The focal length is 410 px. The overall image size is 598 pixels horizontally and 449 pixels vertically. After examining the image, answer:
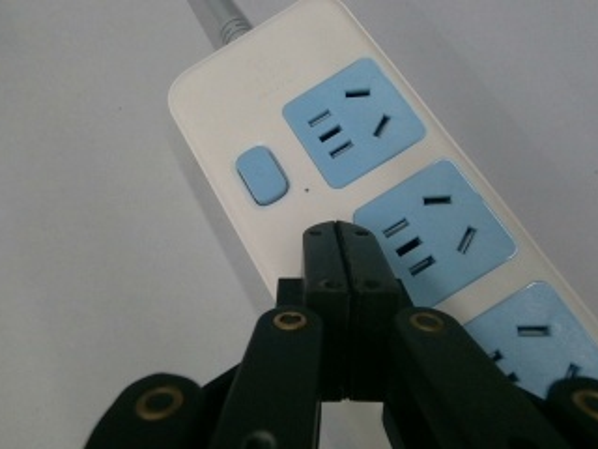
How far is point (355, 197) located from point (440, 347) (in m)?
0.064

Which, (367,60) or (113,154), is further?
(113,154)

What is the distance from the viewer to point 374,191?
0.120m

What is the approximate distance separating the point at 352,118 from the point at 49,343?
140 mm

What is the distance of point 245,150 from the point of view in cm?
12.9

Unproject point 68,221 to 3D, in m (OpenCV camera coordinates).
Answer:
(-0.095, -0.001, 0.166)

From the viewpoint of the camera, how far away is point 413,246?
11.4 centimetres

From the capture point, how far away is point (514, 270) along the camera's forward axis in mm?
109

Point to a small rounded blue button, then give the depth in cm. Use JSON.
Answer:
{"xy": [262, 174], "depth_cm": 12.5}

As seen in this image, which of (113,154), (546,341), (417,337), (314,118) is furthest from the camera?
(113,154)

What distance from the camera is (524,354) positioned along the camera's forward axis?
104 mm

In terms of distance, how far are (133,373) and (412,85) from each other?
0.494 ft

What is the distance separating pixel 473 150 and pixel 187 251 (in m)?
0.113

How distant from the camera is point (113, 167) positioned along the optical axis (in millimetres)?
169

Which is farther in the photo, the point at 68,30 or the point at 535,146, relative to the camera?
the point at 68,30

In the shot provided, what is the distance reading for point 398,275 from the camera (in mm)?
113

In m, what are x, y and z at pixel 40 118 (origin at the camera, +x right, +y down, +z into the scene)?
(-0.117, -0.048, 0.181)

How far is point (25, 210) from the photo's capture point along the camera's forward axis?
0.170 meters
